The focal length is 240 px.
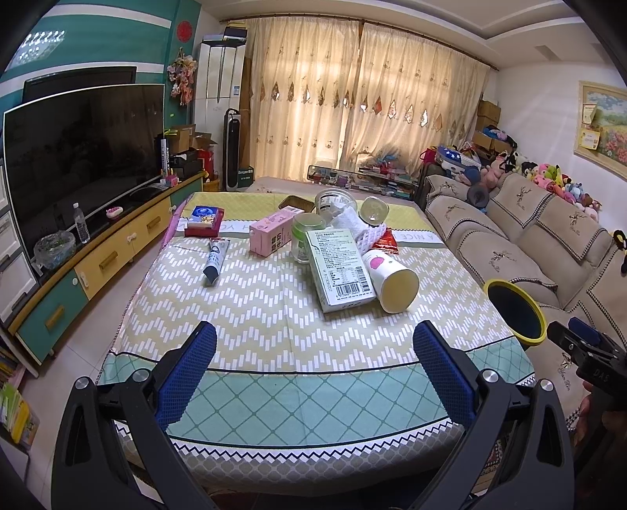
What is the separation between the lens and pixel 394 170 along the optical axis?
2.665m

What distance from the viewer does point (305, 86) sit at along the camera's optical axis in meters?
2.343

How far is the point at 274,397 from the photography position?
21.3 cm

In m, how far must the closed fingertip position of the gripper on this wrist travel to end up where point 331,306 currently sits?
0.178

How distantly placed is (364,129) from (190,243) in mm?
2843

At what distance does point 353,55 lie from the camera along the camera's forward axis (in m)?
2.046

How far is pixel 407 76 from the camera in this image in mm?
2086

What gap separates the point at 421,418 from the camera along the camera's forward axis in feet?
0.655

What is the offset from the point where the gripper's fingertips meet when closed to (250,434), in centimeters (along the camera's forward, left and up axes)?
(4.6, 5.7, -12.9)

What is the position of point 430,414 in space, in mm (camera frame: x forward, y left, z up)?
(203, -133, -174)

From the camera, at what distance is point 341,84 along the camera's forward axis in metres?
2.313

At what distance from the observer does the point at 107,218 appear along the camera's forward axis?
111.0 centimetres

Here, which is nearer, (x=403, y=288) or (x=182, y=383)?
(x=182, y=383)

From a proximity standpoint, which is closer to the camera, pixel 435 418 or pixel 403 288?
pixel 435 418

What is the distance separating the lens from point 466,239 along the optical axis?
1.412m

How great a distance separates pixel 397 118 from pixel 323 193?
269.2 cm

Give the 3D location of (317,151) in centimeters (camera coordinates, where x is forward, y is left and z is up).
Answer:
(283.8, -8.2, 134.5)

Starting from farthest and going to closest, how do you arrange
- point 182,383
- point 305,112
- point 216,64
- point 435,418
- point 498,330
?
point 305,112 > point 216,64 > point 498,330 > point 435,418 > point 182,383

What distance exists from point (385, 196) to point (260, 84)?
2.020m

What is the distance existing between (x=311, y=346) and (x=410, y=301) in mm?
163

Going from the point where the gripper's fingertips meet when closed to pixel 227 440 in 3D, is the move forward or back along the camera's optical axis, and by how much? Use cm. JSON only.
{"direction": "forward", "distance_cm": 3.6}

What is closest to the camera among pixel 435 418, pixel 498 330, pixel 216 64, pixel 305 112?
pixel 435 418

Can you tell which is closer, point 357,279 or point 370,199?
point 357,279

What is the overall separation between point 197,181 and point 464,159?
8.730 ft

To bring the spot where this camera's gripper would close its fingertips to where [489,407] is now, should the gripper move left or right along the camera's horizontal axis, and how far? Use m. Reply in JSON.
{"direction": "right", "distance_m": 0.053}

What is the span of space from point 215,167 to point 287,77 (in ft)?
4.563

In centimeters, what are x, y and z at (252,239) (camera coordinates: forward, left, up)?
(40.3, 9.9, 3.2)
